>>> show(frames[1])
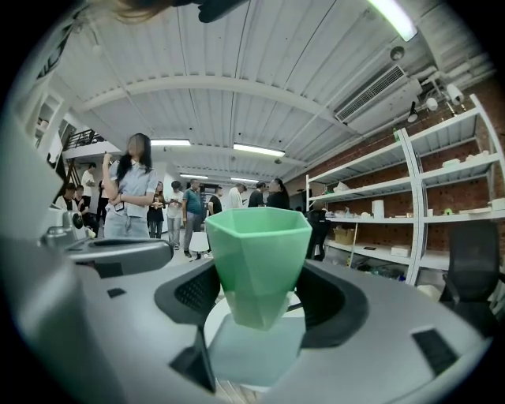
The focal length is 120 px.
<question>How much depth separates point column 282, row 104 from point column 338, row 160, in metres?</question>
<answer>around 0.79 m</answer>
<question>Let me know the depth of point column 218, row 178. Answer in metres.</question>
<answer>around 5.83 m</answer>
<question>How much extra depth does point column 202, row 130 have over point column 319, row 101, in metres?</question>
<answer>around 1.00 m</answer>
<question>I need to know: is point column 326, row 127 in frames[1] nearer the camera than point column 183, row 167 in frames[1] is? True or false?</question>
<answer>true</answer>
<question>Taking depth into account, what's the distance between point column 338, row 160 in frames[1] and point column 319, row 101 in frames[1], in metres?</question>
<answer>around 1.59 m</answer>
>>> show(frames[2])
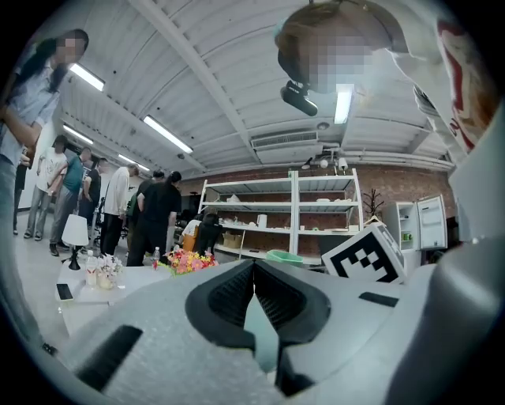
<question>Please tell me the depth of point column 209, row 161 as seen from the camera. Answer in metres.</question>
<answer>around 3.86 m</answer>
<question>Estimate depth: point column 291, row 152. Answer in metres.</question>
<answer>around 2.49 m</answer>
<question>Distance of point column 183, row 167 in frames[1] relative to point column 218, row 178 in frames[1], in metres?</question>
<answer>around 1.90 m</answer>
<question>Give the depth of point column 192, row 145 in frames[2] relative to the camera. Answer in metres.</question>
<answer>around 3.04 m</answer>
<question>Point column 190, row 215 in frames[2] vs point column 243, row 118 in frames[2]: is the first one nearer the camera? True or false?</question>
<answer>false</answer>
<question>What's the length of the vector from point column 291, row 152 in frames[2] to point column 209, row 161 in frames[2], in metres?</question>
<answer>around 2.75 m</answer>
